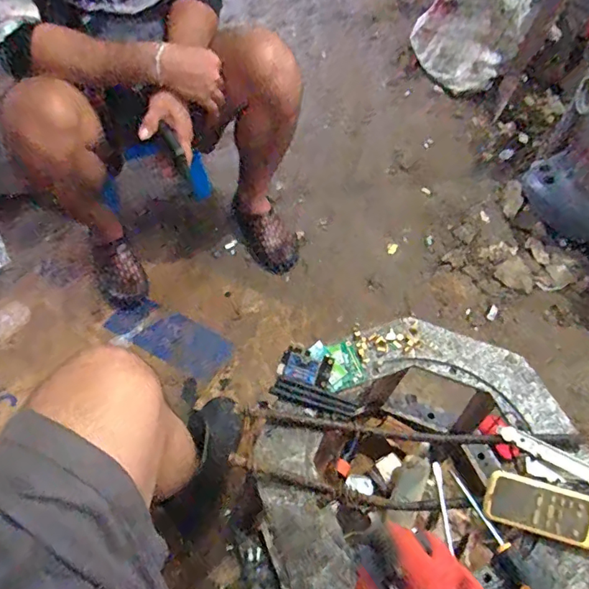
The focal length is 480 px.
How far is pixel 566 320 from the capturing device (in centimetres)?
112.3

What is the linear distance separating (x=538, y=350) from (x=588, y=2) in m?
1.05

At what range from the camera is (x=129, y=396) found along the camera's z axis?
428 millimetres

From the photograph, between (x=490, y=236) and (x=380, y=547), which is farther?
(x=490, y=236)

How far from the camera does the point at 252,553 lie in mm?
783

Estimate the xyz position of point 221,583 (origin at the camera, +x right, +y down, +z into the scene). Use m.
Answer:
(-0.124, 0.488, 0.768)

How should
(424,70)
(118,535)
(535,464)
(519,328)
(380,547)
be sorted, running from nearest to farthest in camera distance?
(380,547) < (118,535) < (535,464) < (519,328) < (424,70)

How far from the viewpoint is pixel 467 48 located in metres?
1.58

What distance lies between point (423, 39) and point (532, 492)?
1.53m

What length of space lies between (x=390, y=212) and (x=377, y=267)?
0.637 ft

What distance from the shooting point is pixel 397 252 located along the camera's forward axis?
1.25 metres

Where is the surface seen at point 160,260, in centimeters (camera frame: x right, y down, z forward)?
(-31.2, -7.4, 115.0)

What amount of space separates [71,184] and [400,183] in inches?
33.68

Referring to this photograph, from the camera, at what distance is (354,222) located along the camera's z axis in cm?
130.3

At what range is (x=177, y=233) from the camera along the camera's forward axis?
1.19 m

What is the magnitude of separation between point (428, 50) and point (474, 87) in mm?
189

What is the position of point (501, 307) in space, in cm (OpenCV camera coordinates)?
(50.0, 3.4, 115.2)

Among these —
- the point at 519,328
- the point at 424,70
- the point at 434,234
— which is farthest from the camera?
the point at 424,70

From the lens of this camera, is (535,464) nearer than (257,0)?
Yes

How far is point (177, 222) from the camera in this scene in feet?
3.95

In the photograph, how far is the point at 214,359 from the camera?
1.02 metres

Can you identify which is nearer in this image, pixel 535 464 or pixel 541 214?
pixel 535 464

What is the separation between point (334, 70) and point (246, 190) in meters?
0.65
